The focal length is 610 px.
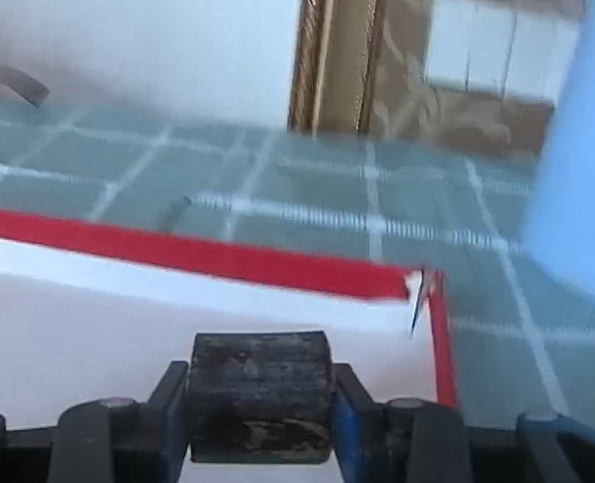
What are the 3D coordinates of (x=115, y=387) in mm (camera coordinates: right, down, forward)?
(-75, 61, 244)

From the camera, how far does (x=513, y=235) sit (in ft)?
1.427

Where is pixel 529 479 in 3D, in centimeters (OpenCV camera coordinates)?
(3.2, 3.3, 7.7)

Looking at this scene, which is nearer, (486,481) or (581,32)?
(486,481)

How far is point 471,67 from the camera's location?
61.7 cm

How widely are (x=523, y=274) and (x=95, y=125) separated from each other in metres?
0.386

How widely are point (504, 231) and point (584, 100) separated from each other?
4.61 inches

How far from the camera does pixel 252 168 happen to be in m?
0.492

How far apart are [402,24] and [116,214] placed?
1.229 feet

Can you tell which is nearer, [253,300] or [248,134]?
[253,300]

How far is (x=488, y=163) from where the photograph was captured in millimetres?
558

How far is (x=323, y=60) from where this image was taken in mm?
617

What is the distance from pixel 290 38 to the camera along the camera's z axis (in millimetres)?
707

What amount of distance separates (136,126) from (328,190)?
0.650 ft

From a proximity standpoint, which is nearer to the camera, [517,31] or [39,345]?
[39,345]

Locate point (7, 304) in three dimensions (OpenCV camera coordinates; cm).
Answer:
(-14.1, 3.2, 28.0)

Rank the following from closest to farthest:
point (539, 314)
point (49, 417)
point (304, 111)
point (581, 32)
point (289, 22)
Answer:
point (49, 417) < point (539, 314) < point (581, 32) < point (304, 111) < point (289, 22)

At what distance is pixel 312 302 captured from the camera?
295mm

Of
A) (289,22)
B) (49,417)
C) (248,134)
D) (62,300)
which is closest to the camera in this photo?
(49,417)

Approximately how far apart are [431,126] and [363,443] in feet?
1.936

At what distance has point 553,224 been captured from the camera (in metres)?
0.392

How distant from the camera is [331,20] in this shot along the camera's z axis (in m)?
0.599

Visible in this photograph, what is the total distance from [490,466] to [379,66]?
0.584 metres
